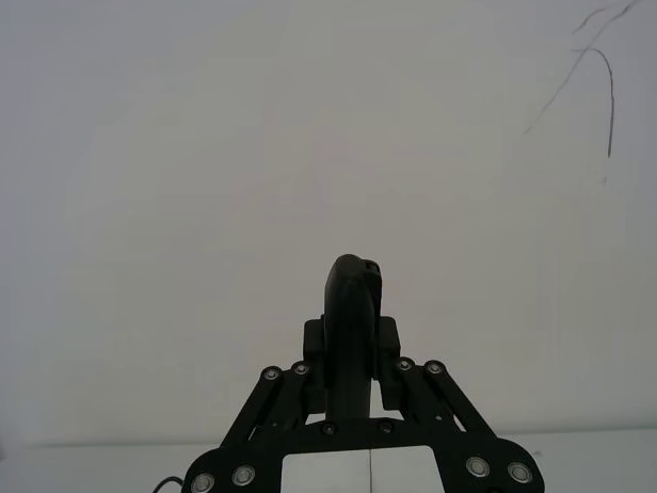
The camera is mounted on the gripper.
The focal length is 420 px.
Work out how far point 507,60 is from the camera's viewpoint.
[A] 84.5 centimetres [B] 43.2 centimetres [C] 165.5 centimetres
[B]
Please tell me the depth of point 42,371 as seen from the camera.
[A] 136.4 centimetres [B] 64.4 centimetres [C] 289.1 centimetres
[B]
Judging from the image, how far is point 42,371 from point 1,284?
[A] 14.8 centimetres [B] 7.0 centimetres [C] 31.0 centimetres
[A]
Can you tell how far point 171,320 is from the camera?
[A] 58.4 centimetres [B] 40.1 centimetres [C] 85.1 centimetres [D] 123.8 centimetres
[A]
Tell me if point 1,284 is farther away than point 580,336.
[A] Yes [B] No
[A]
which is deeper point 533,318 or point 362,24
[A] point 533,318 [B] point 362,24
[A]
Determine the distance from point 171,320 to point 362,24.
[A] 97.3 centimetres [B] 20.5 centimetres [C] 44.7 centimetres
[C]
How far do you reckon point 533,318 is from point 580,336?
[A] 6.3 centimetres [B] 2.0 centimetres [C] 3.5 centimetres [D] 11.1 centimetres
[A]
